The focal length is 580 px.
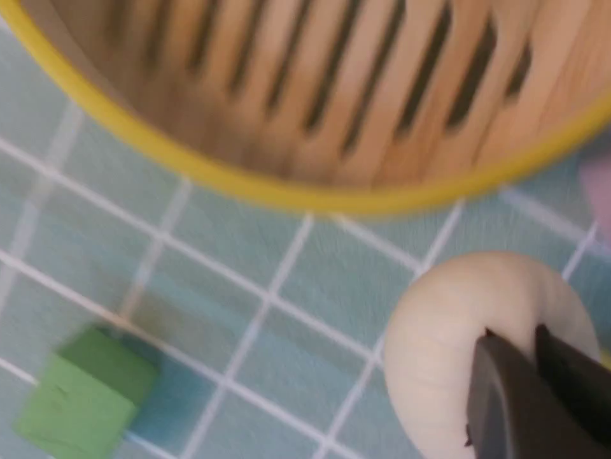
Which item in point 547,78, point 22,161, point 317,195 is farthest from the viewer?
point 22,161

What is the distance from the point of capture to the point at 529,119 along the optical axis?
0.190m

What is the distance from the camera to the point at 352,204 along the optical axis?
16.0cm

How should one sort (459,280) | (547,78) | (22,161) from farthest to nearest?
(22,161)
(547,78)
(459,280)

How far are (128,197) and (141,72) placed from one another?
0.180 feet

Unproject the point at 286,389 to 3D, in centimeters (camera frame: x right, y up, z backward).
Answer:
(-0.8, -6.6, -23.7)

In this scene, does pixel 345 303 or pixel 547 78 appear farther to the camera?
pixel 345 303

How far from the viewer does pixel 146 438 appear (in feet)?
0.791

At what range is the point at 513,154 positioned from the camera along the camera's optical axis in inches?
6.23

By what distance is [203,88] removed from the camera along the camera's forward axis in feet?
0.634

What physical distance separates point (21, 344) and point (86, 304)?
0.109 feet

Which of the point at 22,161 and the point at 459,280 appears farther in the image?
the point at 22,161

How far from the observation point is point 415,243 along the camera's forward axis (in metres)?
0.228

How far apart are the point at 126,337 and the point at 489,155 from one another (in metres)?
0.156

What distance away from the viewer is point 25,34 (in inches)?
6.10

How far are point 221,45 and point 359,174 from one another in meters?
0.063

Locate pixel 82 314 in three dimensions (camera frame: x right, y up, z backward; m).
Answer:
(-0.091, -0.035, -0.234)

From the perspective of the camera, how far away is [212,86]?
0.193 m

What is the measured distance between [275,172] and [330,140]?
21mm

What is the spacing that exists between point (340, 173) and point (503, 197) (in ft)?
0.230

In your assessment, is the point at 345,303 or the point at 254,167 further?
the point at 345,303

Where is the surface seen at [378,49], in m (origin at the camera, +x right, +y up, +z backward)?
(0.024, 0.059, -0.192)

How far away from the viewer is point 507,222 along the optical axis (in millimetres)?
226
